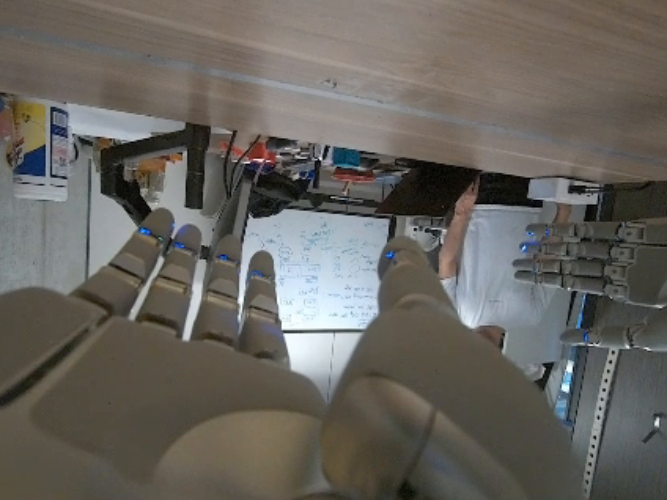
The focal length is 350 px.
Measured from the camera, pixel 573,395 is 2.110 meters away.
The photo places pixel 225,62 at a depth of 0.337 meters.
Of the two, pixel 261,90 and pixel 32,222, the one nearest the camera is pixel 261,90.
